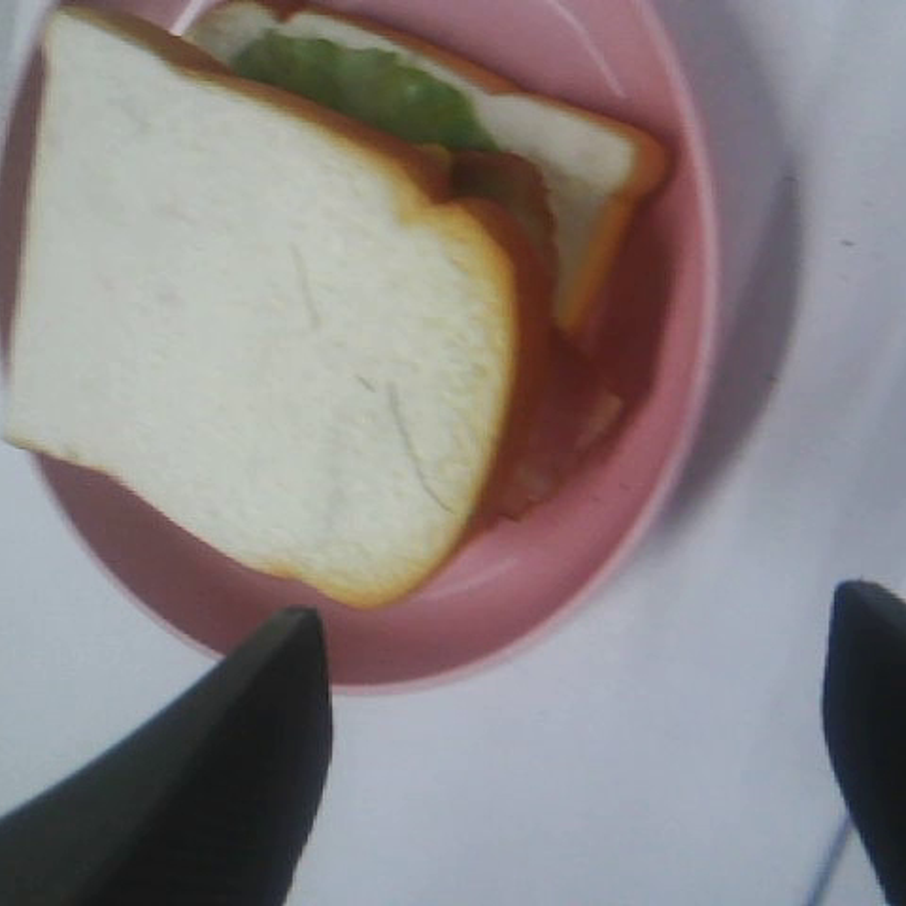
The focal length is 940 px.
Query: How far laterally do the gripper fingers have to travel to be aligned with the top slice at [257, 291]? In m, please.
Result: 0.062 meters to the left, more or less.
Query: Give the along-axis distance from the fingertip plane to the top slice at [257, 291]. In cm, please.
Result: 9.6 centimeters ahead.
